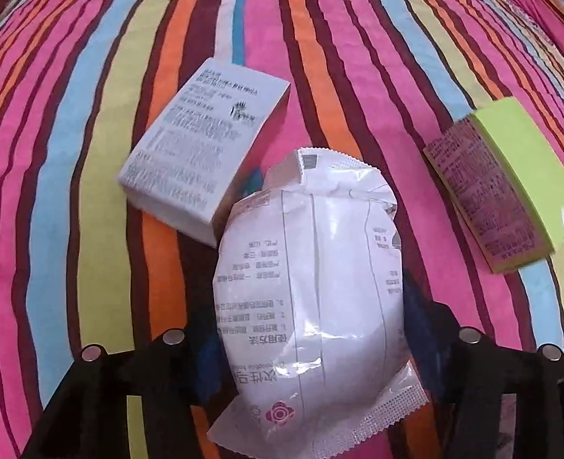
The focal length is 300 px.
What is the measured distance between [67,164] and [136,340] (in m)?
0.10

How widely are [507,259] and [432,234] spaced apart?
44 mm

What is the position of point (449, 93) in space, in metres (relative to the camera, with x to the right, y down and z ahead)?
(0.123, -0.102, 0.179)

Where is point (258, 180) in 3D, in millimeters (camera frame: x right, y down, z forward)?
(-11, -23, 139)

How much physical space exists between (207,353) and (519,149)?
0.505ft

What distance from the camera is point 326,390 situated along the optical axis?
83 millimetres

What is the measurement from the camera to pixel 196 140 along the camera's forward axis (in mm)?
109

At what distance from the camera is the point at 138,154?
0.350 feet

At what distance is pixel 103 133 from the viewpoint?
143mm

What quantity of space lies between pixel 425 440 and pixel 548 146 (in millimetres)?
167

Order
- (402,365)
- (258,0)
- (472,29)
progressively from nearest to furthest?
1. (402,365)
2. (258,0)
3. (472,29)

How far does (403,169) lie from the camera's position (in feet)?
0.49

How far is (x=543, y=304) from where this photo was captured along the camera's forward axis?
0.13m

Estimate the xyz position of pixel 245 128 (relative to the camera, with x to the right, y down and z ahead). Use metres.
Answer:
(-0.015, -0.040, 0.113)

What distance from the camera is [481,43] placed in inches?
8.98

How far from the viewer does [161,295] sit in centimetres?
11.8

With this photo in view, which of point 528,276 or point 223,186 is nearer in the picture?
point 223,186

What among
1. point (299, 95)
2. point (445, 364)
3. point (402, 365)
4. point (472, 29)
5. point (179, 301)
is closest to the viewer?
point (445, 364)

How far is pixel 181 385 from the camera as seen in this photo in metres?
0.07

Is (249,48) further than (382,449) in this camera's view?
Yes

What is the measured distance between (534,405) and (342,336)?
0.06m

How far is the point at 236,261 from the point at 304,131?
0.298 ft
